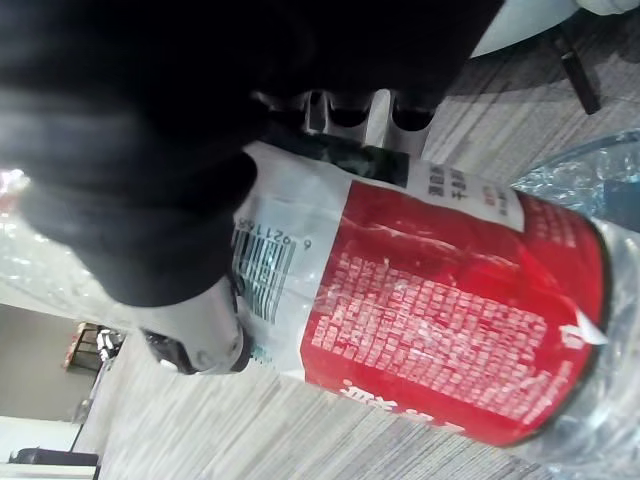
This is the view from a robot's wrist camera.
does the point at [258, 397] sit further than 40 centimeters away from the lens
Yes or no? Yes.
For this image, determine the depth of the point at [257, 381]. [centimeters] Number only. 98.3
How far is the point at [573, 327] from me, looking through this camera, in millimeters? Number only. 72
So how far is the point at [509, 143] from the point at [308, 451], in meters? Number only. 0.746
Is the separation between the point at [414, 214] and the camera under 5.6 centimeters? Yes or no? No.
